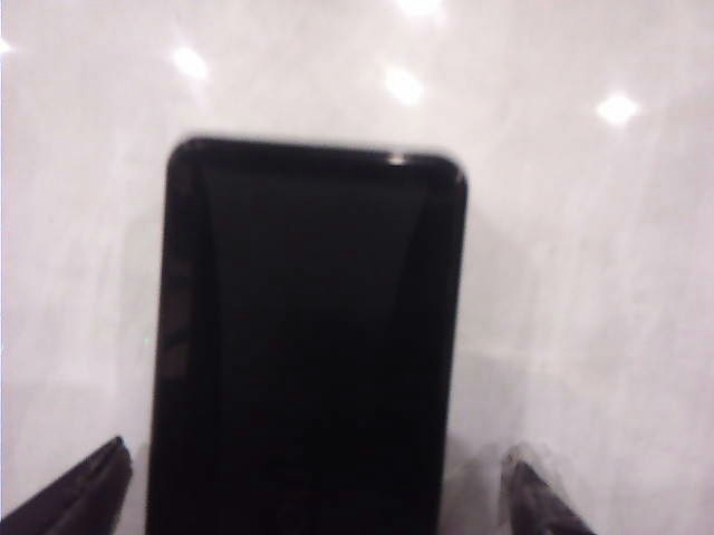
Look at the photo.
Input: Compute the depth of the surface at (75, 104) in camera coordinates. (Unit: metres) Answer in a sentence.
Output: I'd say 0.117 meters.
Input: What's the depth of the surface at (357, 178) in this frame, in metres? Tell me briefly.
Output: 0.118 meters, roughly.
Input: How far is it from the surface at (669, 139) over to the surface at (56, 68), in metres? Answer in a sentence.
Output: My estimate is 0.142 meters.
